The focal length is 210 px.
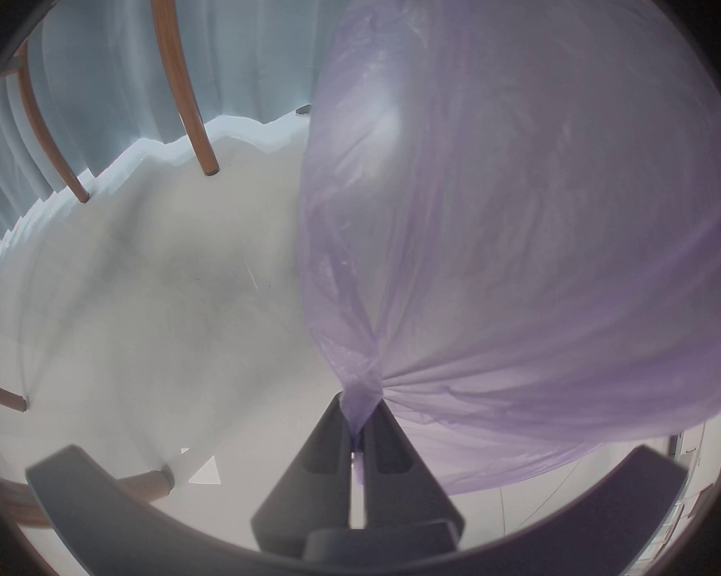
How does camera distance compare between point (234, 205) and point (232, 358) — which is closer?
point (232, 358)

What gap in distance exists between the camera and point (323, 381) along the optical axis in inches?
7.27

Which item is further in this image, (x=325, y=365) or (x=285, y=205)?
(x=285, y=205)

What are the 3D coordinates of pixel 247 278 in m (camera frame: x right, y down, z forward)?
(-0.128, -0.011, 0.214)

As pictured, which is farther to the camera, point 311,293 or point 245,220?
point 245,220

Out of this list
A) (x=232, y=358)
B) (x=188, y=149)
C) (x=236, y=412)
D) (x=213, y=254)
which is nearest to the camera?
(x=236, y=412)

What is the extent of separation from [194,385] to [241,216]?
0.711 feet

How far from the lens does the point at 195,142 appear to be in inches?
8.40

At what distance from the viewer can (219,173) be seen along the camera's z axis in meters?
0.28

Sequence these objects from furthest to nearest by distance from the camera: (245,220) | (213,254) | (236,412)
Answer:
(245,220) → (213,254) → (236,412)

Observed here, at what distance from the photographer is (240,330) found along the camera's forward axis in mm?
189

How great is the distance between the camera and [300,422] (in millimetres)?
165

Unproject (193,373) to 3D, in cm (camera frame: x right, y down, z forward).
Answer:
(-16.6, 8.6, 16.0)

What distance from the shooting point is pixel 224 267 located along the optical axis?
0.21 metres

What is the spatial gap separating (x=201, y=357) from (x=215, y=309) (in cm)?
5.3

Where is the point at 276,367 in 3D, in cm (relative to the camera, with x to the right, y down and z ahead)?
(-8.0, 7.7, 18.2)

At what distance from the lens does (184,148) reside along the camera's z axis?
0.961 feet

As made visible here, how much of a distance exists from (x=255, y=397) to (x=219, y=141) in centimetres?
49.0

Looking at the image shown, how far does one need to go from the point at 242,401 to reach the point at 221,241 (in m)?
0.19

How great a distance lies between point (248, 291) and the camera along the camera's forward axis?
0.21m

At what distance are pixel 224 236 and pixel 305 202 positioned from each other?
119mm

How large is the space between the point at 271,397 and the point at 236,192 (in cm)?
28.7

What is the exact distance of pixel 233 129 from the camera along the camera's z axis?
337mm
